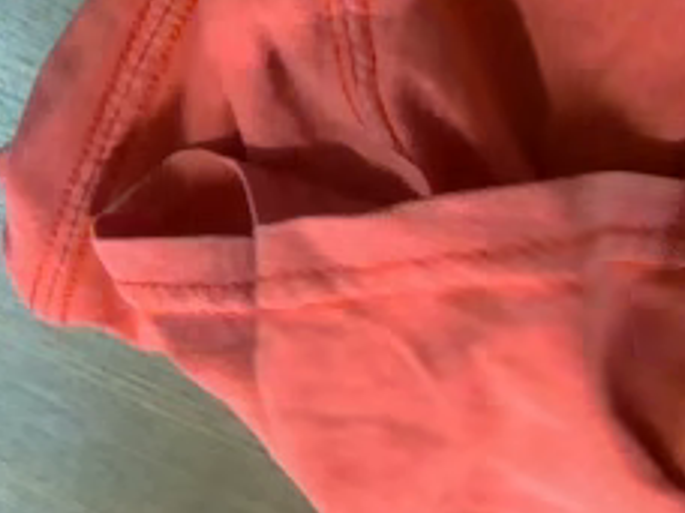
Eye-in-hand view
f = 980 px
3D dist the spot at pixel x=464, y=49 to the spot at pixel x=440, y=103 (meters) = 0.010
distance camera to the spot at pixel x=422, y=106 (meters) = 0.162
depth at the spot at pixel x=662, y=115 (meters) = 0.167
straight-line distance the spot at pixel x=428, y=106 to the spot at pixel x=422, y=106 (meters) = 0.001
